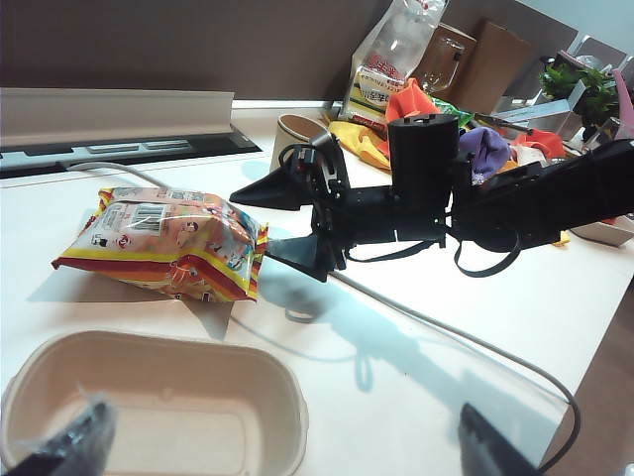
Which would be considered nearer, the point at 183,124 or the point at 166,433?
the point at 166,433

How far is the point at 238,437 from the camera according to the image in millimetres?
348

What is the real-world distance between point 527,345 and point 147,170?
21.44 inches

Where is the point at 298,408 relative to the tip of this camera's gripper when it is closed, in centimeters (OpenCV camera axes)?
(-1.1, 8.7, 23.8)

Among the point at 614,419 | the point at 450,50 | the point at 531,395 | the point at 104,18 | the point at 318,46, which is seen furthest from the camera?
the point at 614,419

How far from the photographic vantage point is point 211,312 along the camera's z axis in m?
0.438

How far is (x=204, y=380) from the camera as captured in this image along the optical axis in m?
0.357

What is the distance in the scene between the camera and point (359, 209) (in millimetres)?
414

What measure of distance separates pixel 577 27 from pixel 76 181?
7.406ft

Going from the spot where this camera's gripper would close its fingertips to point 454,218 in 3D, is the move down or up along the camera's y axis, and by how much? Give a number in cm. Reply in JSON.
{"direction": "up", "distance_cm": 5.5}

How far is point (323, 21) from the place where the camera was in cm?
82.5

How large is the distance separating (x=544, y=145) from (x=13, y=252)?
118.3cm

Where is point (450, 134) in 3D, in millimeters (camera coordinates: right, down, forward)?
(102, -85, 367)

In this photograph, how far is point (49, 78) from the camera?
565mm

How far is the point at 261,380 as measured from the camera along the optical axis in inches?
14.24

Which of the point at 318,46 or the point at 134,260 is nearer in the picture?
the point at 134,260

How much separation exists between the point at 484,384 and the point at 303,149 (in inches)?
12.84

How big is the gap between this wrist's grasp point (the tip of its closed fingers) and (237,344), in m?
0.270

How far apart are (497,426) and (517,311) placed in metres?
0.227

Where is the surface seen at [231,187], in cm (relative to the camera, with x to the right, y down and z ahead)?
(-13.1, -7.1, 62.5)

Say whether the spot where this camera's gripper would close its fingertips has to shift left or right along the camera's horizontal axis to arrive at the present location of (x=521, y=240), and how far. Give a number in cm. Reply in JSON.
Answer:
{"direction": "right", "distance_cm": 16.5}

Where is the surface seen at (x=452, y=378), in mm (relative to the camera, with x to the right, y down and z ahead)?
(137, 151, 489)

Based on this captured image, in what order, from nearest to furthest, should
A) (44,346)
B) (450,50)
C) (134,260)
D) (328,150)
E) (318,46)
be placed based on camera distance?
(44,346) → (134,260) → (328,150) → (318,46) → (450,50)

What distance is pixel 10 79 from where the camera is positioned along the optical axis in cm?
53.6

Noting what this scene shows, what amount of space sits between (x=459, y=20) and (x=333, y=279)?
940 millimetres

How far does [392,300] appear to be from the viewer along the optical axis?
0.551m
